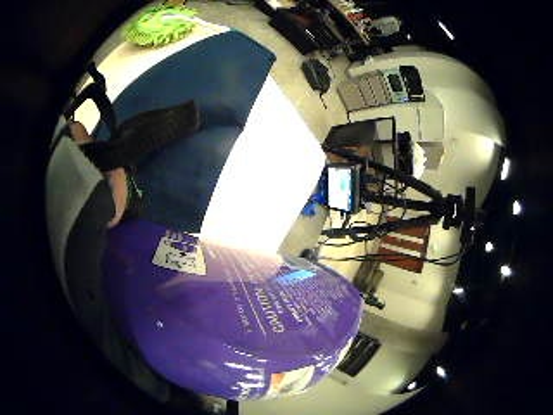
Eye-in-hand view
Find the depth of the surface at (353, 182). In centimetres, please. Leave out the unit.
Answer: 28.8
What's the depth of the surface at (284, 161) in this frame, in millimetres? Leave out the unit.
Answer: 254
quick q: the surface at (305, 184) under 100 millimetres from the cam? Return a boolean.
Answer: False
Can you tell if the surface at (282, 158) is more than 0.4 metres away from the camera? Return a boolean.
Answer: False
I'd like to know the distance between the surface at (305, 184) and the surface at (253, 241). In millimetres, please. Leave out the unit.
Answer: 167
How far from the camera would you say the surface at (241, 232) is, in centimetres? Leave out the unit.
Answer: 22.0
